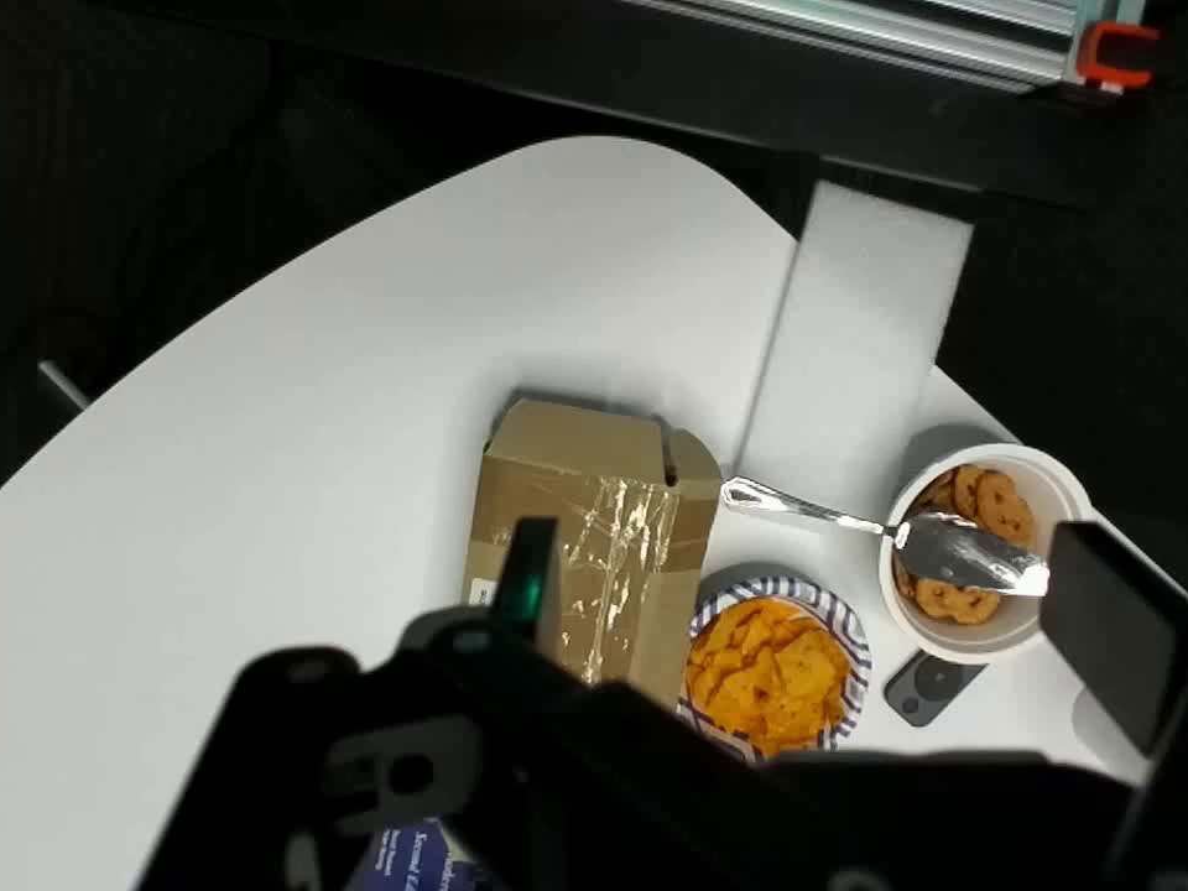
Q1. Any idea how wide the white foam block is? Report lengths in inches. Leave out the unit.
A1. 4.4

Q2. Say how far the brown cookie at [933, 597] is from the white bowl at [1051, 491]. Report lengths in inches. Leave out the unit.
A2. 4.2

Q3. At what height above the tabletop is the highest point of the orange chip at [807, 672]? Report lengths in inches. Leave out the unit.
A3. 1.0

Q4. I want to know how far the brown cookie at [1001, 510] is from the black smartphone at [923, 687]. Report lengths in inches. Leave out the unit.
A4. 5.8

